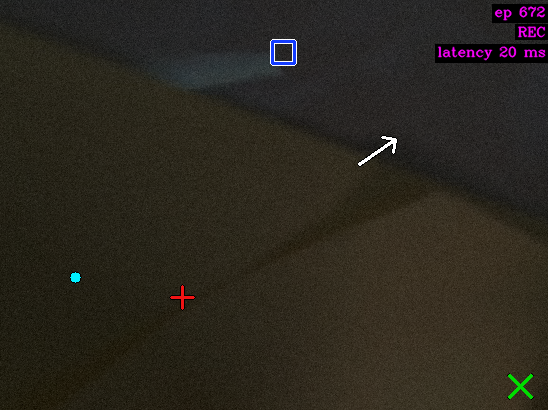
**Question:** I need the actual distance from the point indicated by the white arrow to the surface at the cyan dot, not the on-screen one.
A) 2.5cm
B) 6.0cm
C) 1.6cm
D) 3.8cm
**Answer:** D

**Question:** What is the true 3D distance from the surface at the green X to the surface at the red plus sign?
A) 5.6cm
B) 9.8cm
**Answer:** A

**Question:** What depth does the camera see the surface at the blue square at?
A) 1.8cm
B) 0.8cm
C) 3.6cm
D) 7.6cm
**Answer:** D

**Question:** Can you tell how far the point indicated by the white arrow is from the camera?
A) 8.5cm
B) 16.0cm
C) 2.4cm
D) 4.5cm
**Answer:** A

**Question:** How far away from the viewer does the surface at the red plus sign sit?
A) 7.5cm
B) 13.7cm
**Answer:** A

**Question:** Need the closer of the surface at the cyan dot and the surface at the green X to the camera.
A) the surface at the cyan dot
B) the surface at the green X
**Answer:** A

